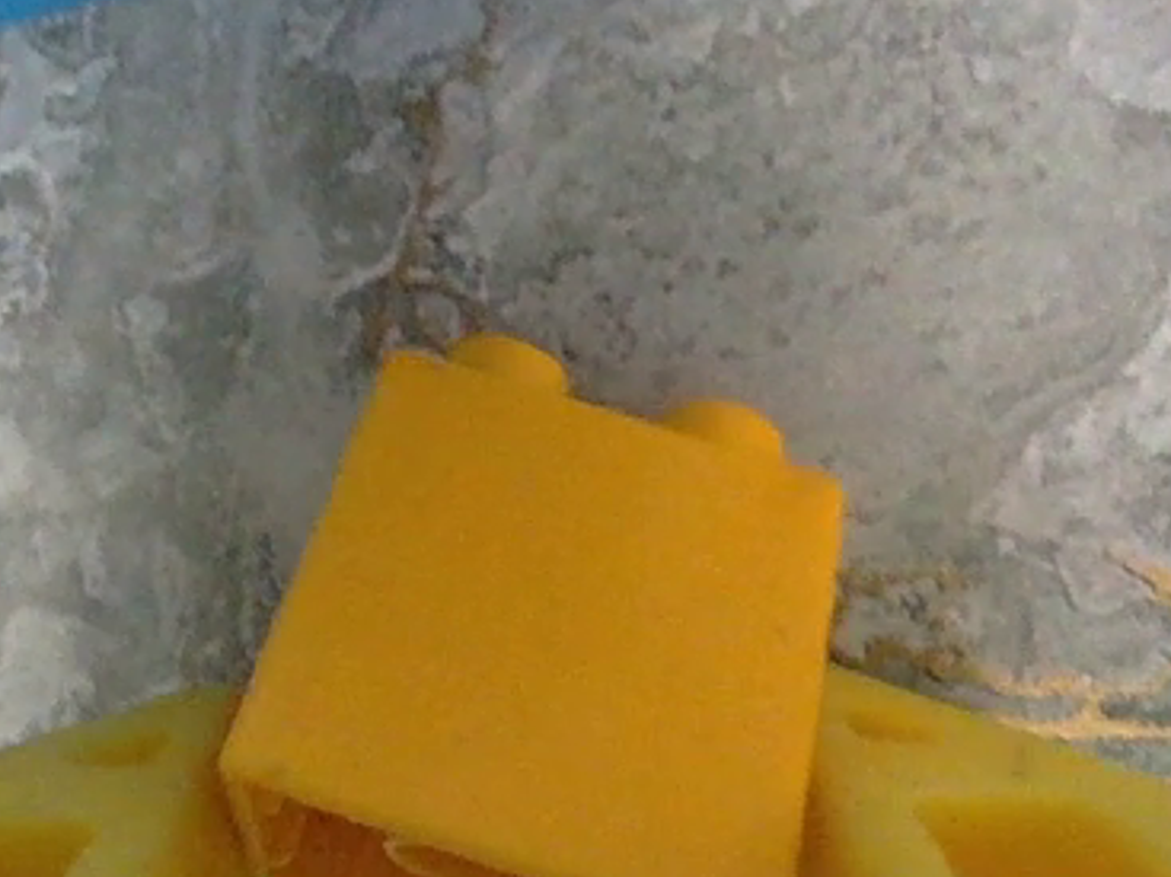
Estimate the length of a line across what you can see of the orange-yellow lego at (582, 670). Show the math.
Real span ≈ 3.2 cm
Edge pixels: (295, 580), (812, 743)
Span in pixels = sqrt((812 - 295)^2 + (743 - 580)^2) = 542 px
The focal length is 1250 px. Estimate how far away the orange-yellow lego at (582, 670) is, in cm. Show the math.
Depth = focal length * real span / span in pixels = 1250 * 3.2 / 542 = 7.4 cm
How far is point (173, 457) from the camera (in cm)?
9.9
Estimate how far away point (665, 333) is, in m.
0.095
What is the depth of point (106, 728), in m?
0.081
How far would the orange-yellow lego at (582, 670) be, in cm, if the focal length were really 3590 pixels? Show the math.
Depth = focal length * real span / span in pixels = 3590 * 3.2 / 542 = 21.2 cm
